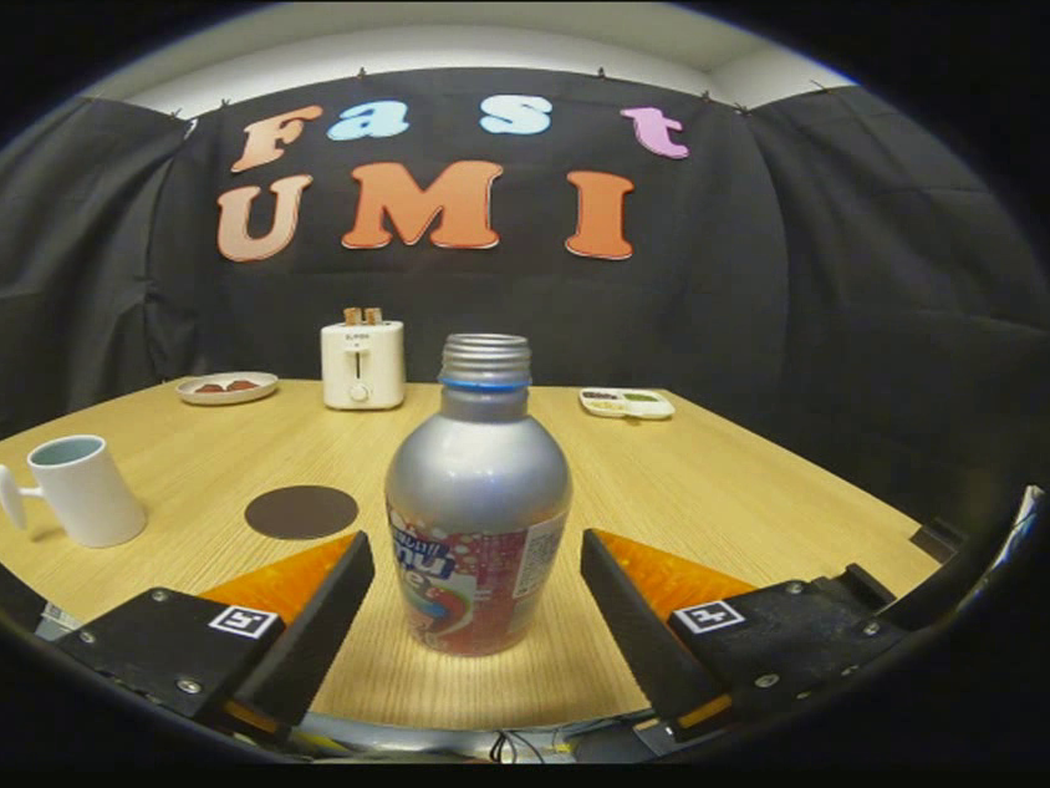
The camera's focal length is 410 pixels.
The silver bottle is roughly 0.07 metres across.
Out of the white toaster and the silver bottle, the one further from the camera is the white toaster.
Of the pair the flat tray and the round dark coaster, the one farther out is the flat tray.
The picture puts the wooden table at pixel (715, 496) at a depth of 0.36 metres.
